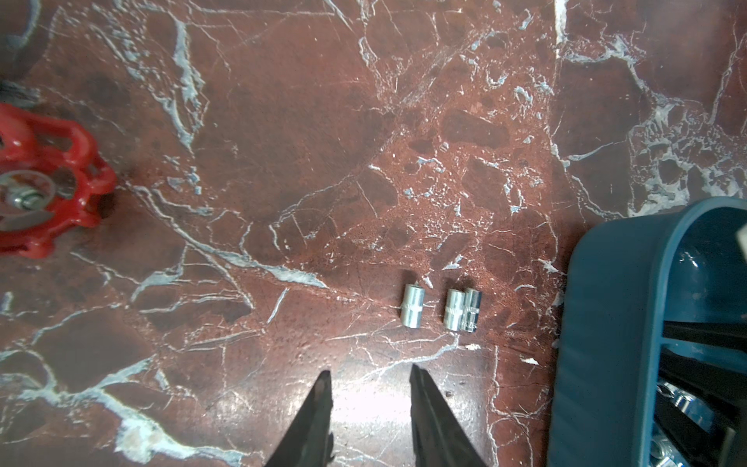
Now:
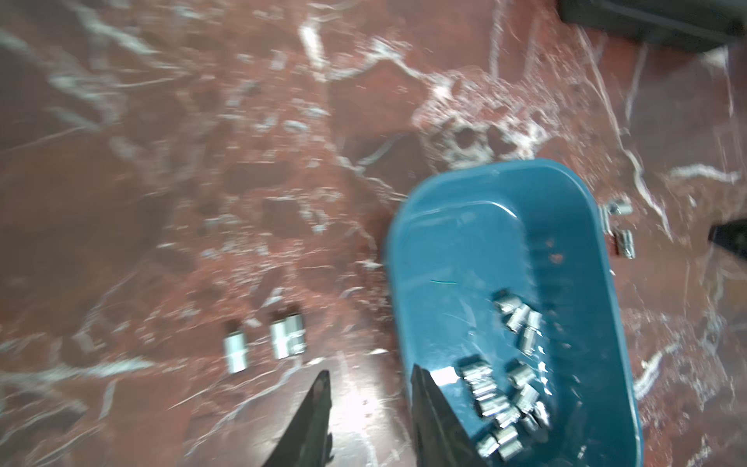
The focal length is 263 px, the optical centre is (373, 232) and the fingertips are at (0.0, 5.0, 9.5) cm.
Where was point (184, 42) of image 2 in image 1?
out of view
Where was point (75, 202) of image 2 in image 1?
[308, 88]
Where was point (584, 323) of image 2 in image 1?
out of view
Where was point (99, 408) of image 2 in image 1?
[266, 311]
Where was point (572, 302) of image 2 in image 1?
out of view
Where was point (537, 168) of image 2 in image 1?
out of view
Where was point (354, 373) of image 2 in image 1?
[503, 374]
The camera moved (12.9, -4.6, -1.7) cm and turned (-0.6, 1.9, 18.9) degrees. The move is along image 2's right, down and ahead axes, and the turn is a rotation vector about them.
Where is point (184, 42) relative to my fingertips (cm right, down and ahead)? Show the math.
Match in image 1: out of view, so can't triangulate
Depth by eye ≈ 19.6 cm
Right of the camera ≈ -14.1 cm
Down from the camera ≈ -13.4 cm
Offset = (right, down, depth) - fingertips = (-14.1, -13.4, 19.6) - (0.0, 5.0, 9.5) = (-14.1, -18.4, 10.1) cm
Between the fingers? no
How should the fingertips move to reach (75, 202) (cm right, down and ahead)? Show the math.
Match in image 1: (308, 88)
Lens distortion: small
Without the rotation = (308, 88) rotated by (0.6, -1.9, -18.9) degrees = (254, 114)
Parallax in x = 254 - 75 = 179 px
Pixels from centre = 254 - 373 = -119 px
Depth = (focal length · move right - pixels from centre · move ahead) / parallax = (263 · 12.9 - (-119) · (-1.7)) / 179 = (3392.7 - 202.3) / 179 = 3190.4 / 179 = 17.8 cm
Right of the camera ≈ -20.3 cm
Down from the camera ≈ -1.9 cm
Offset = (right, down, depth) - fingertips = (-20.3, -1.9, 17.8) - (0.0, 5.0, 9.5) = (-20.3, -6.9, 8.3) cm
Between the fingers? no
